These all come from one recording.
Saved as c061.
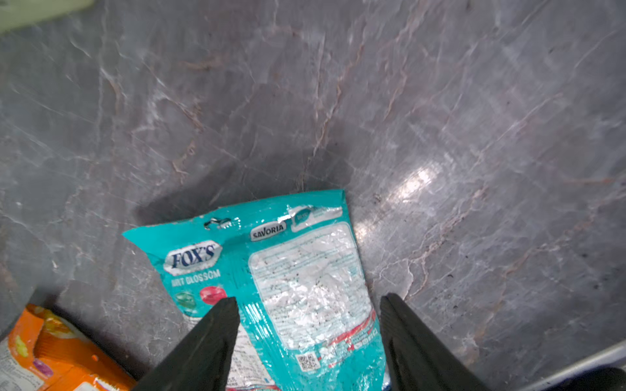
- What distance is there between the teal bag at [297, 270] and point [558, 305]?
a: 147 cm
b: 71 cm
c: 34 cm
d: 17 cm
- d
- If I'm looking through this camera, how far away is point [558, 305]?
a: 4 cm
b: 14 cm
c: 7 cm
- b
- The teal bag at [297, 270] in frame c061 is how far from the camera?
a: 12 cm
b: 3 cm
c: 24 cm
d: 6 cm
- a
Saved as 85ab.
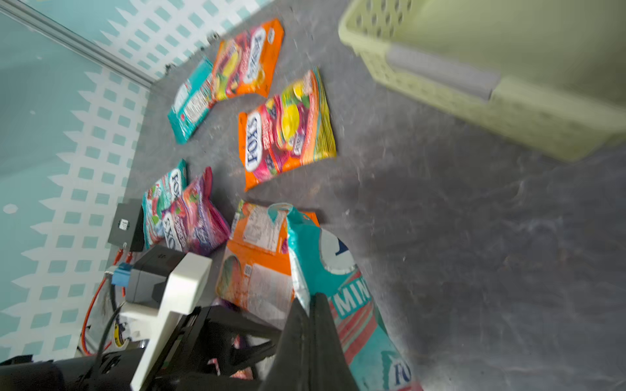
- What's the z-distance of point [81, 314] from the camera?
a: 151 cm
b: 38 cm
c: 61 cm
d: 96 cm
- c
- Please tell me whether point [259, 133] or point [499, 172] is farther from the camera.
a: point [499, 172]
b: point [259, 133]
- b
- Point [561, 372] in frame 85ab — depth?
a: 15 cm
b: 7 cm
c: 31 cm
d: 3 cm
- a
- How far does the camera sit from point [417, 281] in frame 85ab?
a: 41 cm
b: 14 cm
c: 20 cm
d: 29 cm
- c
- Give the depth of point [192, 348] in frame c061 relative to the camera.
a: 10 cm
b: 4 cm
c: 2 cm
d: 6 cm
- d
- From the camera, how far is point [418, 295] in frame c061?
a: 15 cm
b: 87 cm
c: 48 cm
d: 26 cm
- a
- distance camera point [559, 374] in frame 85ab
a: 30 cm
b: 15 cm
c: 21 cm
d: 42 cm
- b
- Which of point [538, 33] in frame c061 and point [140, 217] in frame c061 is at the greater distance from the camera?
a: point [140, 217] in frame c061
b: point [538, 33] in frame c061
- a
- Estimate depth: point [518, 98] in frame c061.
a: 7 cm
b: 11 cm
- b
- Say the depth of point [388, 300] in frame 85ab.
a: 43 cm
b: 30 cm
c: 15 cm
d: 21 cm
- d
